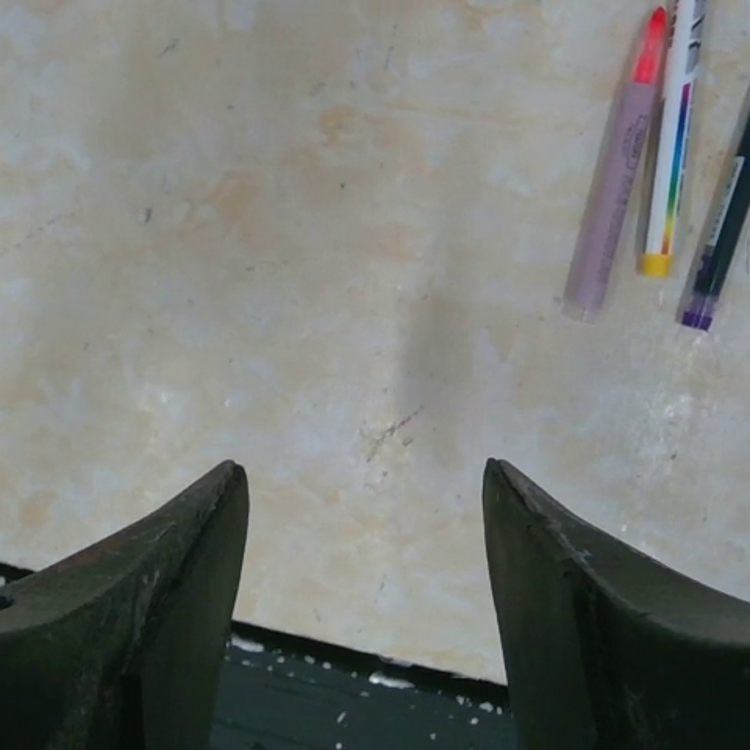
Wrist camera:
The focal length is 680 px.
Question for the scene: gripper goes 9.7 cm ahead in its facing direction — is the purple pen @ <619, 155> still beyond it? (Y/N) Y
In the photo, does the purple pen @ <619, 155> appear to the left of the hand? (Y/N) N
